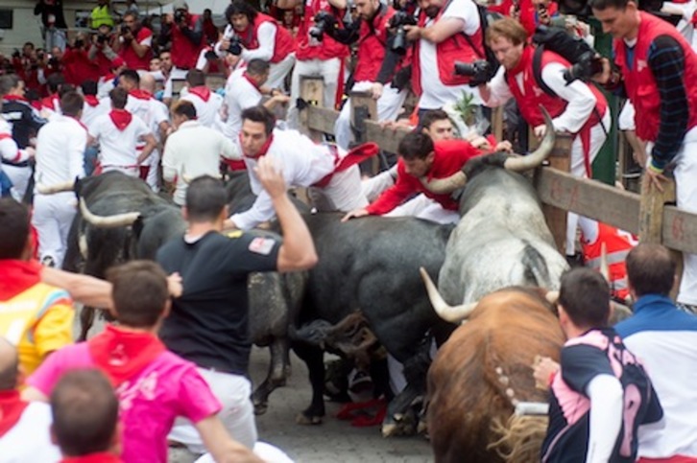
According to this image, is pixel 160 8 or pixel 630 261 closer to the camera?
pixel 630 261

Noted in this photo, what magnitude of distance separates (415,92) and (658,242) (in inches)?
211

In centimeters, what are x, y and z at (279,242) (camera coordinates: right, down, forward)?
(-29, 5, 654)

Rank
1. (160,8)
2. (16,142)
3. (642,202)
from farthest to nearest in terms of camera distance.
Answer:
(160,8) > (16,142) > (642,202)

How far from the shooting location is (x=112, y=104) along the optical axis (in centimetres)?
1670

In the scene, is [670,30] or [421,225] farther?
[421,225]

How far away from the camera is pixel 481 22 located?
1243cm

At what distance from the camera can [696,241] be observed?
25.6 feet

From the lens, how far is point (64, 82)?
21312 mm

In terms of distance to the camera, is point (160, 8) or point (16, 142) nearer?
point (16, 142)

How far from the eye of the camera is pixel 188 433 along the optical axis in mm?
7305

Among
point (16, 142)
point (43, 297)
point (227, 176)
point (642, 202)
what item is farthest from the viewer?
point (16, 142)

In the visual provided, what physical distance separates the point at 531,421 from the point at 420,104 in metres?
6.54

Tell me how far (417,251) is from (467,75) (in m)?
2.34

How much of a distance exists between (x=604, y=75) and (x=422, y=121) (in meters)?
2.30

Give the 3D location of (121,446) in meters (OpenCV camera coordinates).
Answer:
(-0.70, 0.66, 4.67)

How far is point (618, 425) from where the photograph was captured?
553 cm

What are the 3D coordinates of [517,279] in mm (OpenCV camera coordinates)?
(906, 257, 8148)

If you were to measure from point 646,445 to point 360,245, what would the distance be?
3.97m

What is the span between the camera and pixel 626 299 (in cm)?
916

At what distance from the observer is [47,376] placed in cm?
526

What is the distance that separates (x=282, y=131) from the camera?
10531 mm

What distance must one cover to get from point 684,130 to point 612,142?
308 cm
